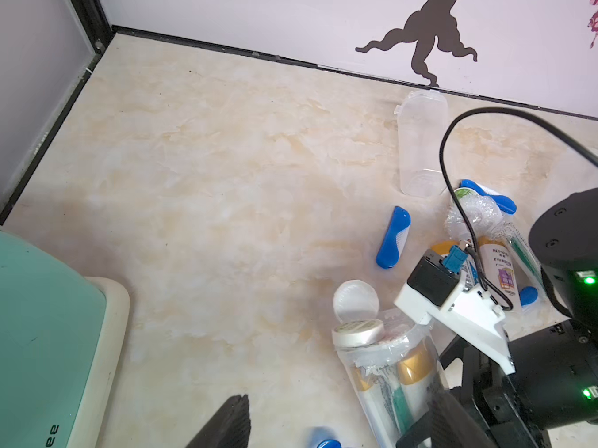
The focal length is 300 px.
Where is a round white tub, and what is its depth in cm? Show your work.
Position in the image: (359, 333)
Edges: (333, 337), (384, 329)
Size in pixels = sqrt((384 - 333)^2 + (337 - 329)^2) = 52 px
True size ≈ 4.2 cm
Depth = focal length * true size / size in pixels = 300 * 4.2 / 52 = 24.2 cm
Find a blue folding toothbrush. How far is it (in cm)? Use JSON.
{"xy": [393, 237], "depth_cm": 40.9}
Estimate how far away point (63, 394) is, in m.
0.221
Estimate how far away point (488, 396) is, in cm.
19.1
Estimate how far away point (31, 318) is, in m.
0.192
